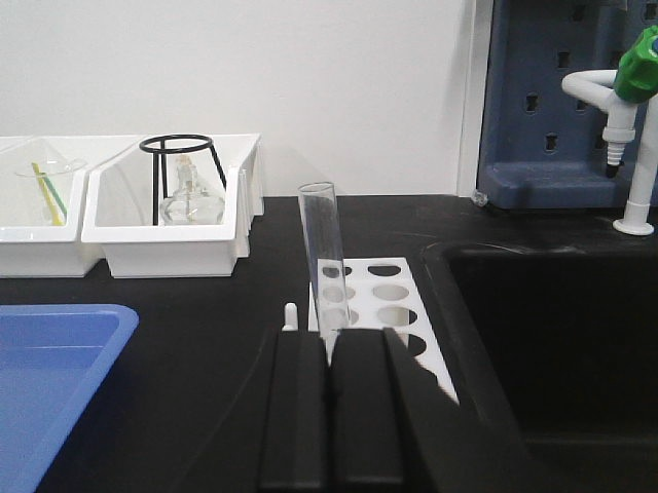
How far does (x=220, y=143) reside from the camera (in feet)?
2.318

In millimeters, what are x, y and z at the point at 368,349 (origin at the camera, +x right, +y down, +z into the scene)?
(8, 24, 104)

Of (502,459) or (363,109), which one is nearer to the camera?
(502,459)

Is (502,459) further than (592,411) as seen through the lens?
No

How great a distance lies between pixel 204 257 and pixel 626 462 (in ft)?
1.878

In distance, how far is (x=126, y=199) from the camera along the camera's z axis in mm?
597

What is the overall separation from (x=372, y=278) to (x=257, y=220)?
38.9 centimetres

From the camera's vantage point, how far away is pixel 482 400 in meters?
0.369

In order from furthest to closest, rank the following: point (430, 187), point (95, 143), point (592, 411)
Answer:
point (430, 187)
point (95, 143)
point (592, 411)

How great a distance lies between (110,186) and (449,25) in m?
0.490

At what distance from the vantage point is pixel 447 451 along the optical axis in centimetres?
7.1

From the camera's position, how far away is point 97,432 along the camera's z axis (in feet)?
1.143

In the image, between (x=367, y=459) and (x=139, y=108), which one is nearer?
(x=367, y=459)

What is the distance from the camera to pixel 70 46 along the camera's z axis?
0.725m

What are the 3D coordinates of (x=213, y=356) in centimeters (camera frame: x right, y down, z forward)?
(-9.8, 10.5, 42.4)

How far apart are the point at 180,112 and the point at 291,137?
6.61 inches

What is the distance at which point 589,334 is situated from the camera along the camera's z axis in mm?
626

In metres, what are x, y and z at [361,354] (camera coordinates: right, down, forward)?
(0.006, 0.025, 0.102)

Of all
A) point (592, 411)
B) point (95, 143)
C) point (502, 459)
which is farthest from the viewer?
point (95, 143)

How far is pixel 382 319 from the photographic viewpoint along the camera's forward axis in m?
0.298

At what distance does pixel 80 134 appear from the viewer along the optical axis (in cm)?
77.3

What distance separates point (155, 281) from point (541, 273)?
437 millimetres

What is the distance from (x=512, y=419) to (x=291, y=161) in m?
0.524
